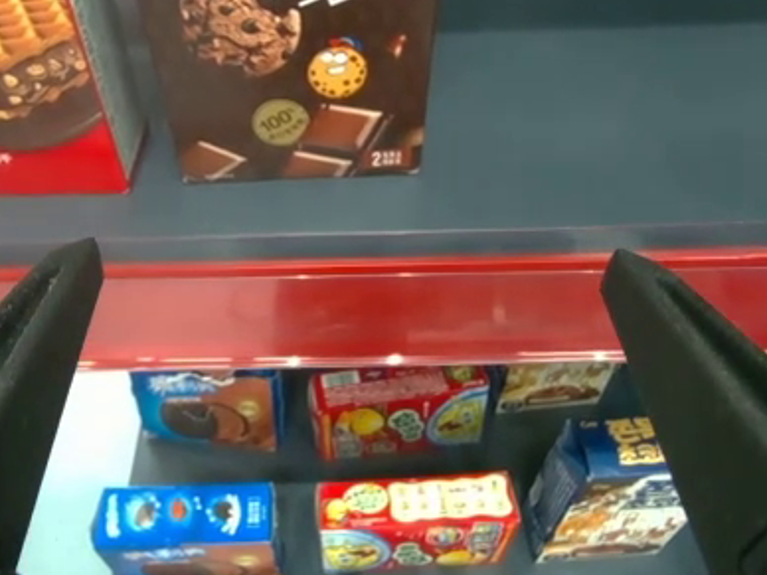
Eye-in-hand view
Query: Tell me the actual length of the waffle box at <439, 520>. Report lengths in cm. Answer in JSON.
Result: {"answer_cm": 13.7}
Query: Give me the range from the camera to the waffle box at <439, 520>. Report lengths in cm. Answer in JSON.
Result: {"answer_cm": 44.9}
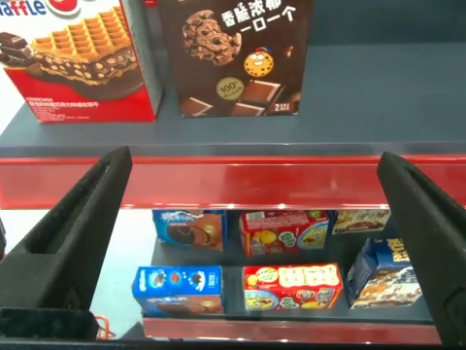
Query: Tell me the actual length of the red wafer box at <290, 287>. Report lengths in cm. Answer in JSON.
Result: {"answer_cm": 13.8}
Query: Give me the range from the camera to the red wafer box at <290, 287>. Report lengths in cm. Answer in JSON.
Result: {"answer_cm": 44.8}
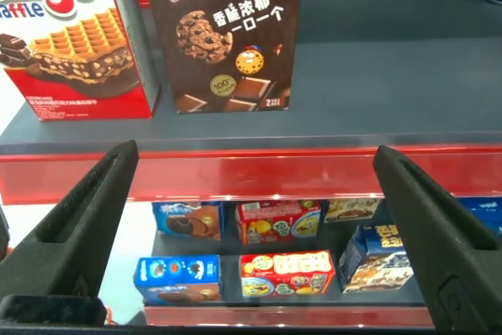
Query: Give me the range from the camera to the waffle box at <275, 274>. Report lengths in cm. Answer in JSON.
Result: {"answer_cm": 44.7}
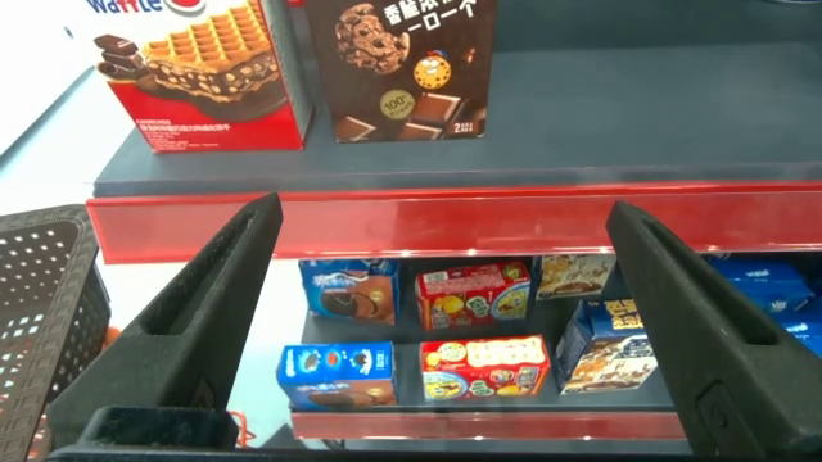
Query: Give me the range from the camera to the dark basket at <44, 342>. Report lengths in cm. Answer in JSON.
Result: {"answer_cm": 22.7}
